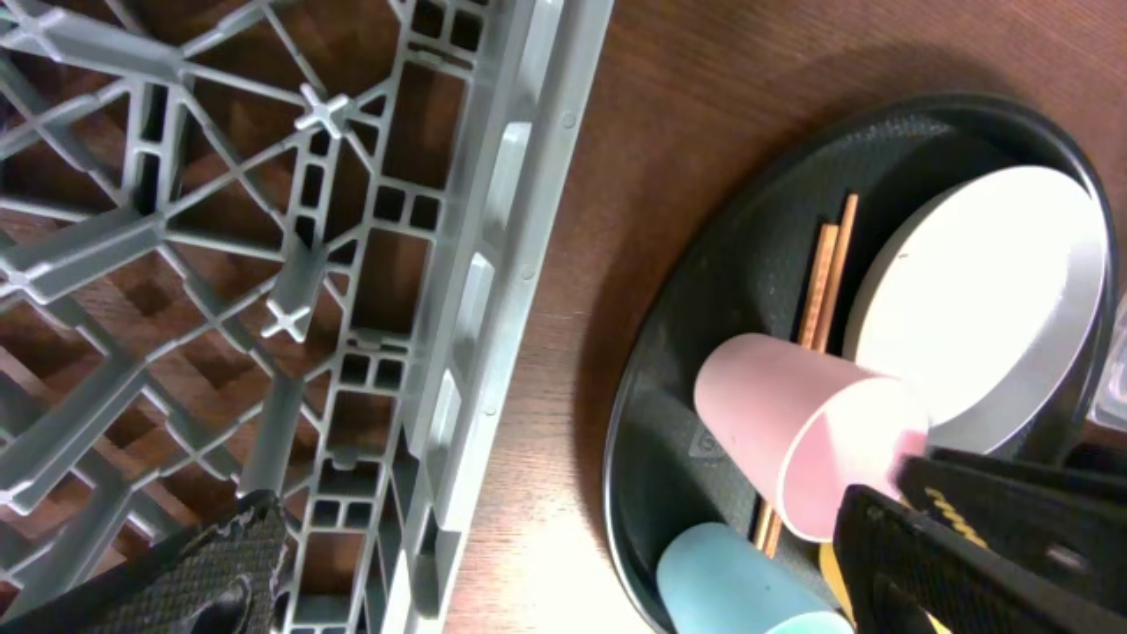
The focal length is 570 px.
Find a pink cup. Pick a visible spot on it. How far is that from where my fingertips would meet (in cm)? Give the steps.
Where the fingertips would meet: pixel (559, 520), depth ≈ 9.5 cm
Pink cup: pixel (816, 423), depth ≈ 24.0 cm
Ahead = object depth − fingertip depth = 24.0 − 9.5 = 14.5 cm
Right of the fingertips ≈ 10.7 cm
Down from the fingertips ≈ 1.1 cm
Distance = √(ahead² + right² + down²) = √(14.5² + 10.7² + 1.1²) = 18.1 cm
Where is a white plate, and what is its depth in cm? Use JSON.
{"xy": [972, 314], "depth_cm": 35.3}
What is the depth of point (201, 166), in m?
0.197
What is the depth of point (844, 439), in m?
0.239
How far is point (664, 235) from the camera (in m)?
0.274
